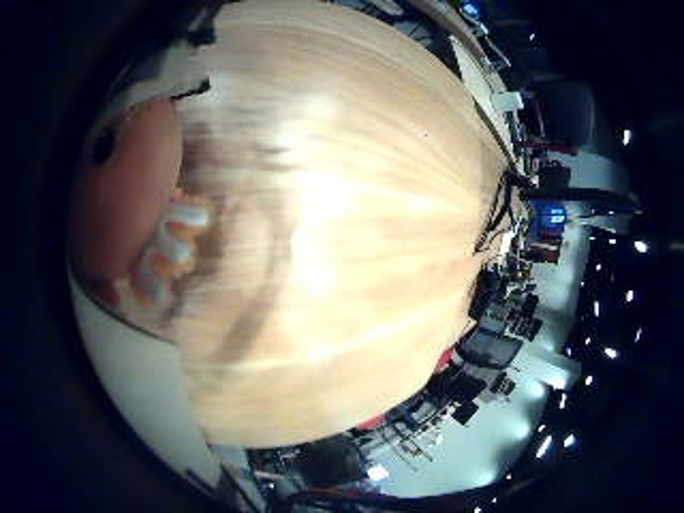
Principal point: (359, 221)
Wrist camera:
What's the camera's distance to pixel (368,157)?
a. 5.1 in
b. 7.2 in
a
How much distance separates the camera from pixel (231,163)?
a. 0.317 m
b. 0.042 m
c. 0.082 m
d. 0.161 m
c
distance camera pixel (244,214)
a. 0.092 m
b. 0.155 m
a
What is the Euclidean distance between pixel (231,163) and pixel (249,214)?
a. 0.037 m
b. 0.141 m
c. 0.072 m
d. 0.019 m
a
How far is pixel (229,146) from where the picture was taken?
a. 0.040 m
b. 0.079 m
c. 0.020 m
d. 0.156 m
b
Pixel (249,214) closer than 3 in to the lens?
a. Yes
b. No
b
